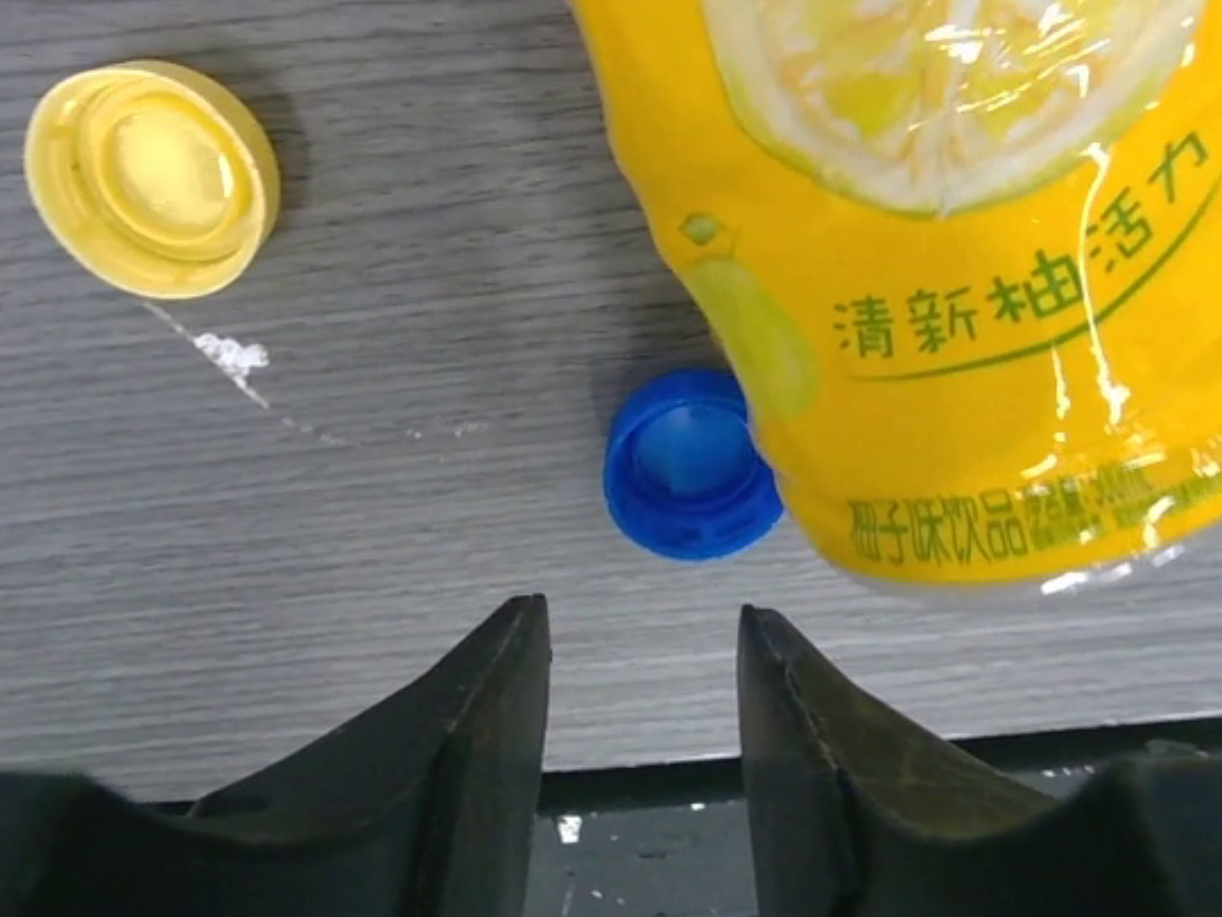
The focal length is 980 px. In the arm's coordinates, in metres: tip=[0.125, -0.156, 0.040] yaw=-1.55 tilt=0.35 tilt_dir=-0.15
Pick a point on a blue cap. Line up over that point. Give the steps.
Blue cap: pixel (691, 492)
Where the gripper would land: (624, 522)
Gap right in the picture: about 0.012 m
Gap up in the picture: about 0.009 m
Picture right, in the arm's axes = (cos(yaw), sin(yaw)) = (cos(-1.55), sin(-1.55)) = (0.021, -1.000)
Picture up, in the arm's axes = (-sin(yaw), cos(yaw)) = (1.000, 0.021)
Move = gap right * picture right + gap up * picture up = 0.012 * (0.021, -1.000) + 0.009 * (1.000, 0.021) = (0.009, -0.012) m
Goal = tip + move = (0.125, -0.156) + (0.009, -0.012) = (0.134, -0.168) m
Distance to move = sqrt(0.009^2 + (-0.012)^2) = 0.015 m
Lined up before moving (within 0.02 m)? 0.015 < 0.02, so yes
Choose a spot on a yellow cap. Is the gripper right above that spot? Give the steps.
Yellow cap: pixel (150, 155)
Where the gripper would land: (624, 522)
Gap right in the picture: about -0.066 m
Gap up in the picture: about 0.065 m
Picture right, in the arm's axes = (cos(yaw), sin(yaw)) = (cos(-1.55), sin(-1.55)) = (0.021, -1.000)
Picture up, in the arm's axes = (-sin(yaw), cos(yaw)) = (1.000, 0.021)
Move = gap right * picture right + gap up * picture up = -0.066 * (0.021, -1.000) + 0.065 * (1.000, 0.021) = (0.064, 0.067) m
Goal = tip + move = (0.125, -0.156) + (0.064, 0.067) = (0.189, -0.089) m
Distance to move = sqrt(0.064^2 + 0.067^2) = 0.093 m
Lined up (within 0.02 m)? 0.093 >= 0.02, so no
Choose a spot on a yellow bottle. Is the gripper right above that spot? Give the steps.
Yellow bottle: pixel (976, 166)
Where the gripper would land: (624, 522)
Gap right in the picture: about 0.030 m
Gap up in the picture: about 0.073 m
Picture right, in the arm's axes = (cos(yaw), sin(yaw)) = (cos(-1.55), sin(-1.55)) = (0.021, -1.000)
Picture up, in the arm's axes = (-sin(yaw), cos(yaw)) = (1.000, 0.021)
Move = gap right * picture right + gap up * picture up = 0.030 * (0.021, -1.000) + 0.073 * (1.000, 0.021) = (0.074, -0.028) m
Goal = tip + move = (0.125, -0.156) + (0.074, -0.028) = (0.199, -0.184) m
Distance to move = sqrt(0.074^2 + (-0.028)^2) = 0.079 m
Lined up (within 0.02 m)? 0.079 >= 0.02, so no
